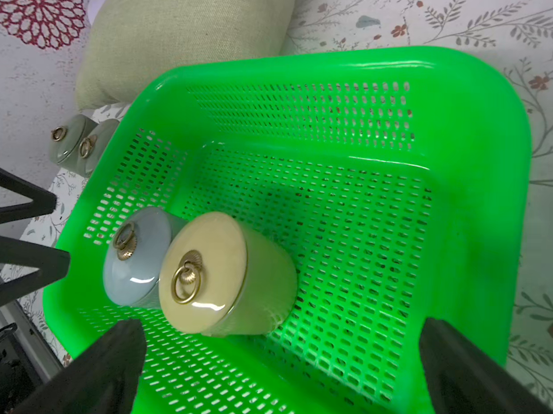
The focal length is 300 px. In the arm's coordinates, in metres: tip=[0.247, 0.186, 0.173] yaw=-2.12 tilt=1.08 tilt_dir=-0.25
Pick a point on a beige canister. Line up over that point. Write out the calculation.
Beige canister: at (227, 286)
Where the gripper would land: (391, 350)
Offset right in the picture ≈ -0.077 m
Offset up in the picture ≈ 0.032 m
Picture right, in the arm's axes = (cos(yaw), sin(yaw)) = (cos(-2.12), sin(-2.12)) = (-0.522, -0.853)
Picture up, in the arm's axes = (-sin(yaw), cos(yaw)) = (0.853, -0.522)
Move = offset right × picture right + offset up × picture up = -0.077 × (-0.522, -0.853) + 0.032 × (0.853, -0.522) = (0.067, 0.049) m
Goal = tip + move = (0.247, 0.186) + (0.067, 0.049) = (0.314, 0.235) m
Distance to move = √(0.067² + 0.049²) = 0.083 m
Already lined up (within 0.02 m)? 0.083 ≥ 0.02, so no
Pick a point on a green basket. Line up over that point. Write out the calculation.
Green basket: at (366, 153)
Where the gripper would land: (391, 350)
Offset right in the picture ≈ 0.006 m, after correcting for the viewing angle (in raw pixels, the point is left of the landing spot)
Offset up in the picture ≈ 0.150 m
Picture right, in the arm's axes = (cos(yaw), sin(yaw)) = (cos(-2.12), sin(-2.12)) = (-0.522, -0.853)
Picture up, in the arm's axes = (-sin(yaw), cos(yaw)) = (0.853, -0.522)
Move = offset right × picture right + offset up × picture up = 0.006 × (-0.522, -0.853) + 0.150 × (0.853, -0.522) = (0.125, -0.083) m
Goal = tip + move = (0.247, 0.186) + (0.125, -0.083) = (0.372, 0.103) m
Distance to move = √(0.125² + (-0.083)²) = 0.150 m
Already lined up (within 0.02 m)? 0.150 ≥ 0.02, so no
